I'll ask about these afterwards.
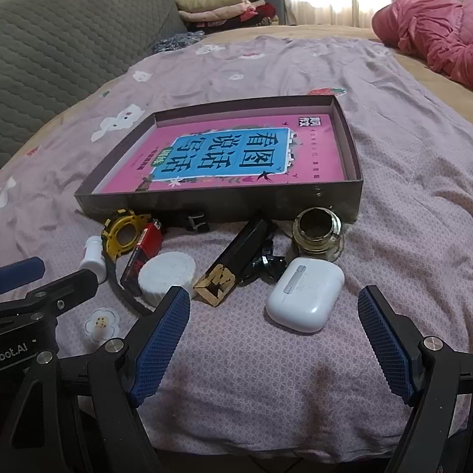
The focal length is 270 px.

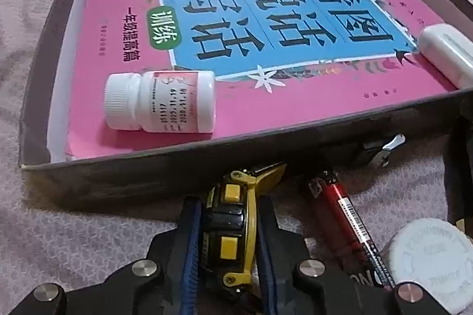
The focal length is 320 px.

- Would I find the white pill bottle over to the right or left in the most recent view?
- Left.
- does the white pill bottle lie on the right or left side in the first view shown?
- Left.
